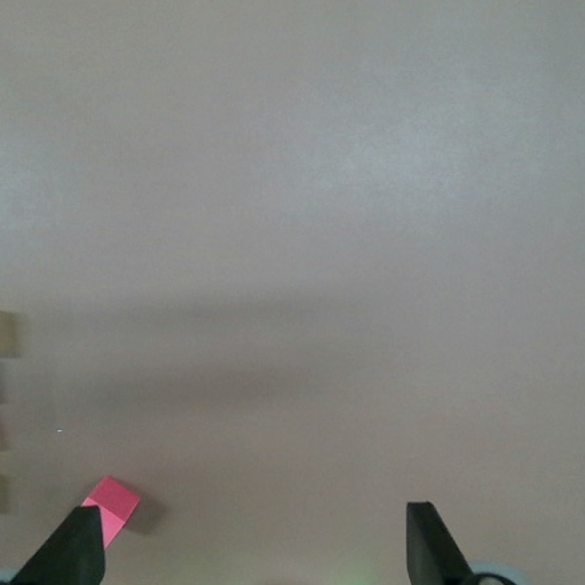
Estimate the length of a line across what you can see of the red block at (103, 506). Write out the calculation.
Physical size: about 6.1 cm
Edge pixels: (88, 494), (125, 523)
Apparent size = sqrt((125 - 88)^2 + (523 - 494)^2) = 47 px
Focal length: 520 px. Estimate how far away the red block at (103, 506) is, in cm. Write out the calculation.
Depth = focal length * physical size / apparent size = 520 * 6.1 / 47 = 67.5 cm
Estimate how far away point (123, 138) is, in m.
0.627
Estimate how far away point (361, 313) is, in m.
0.651
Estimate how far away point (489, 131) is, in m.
0.600
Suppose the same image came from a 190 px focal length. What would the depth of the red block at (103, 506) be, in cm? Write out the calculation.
Depth = focal length * physical size / apparent size = 190 * 6.1 / 47 = 24.7 cm
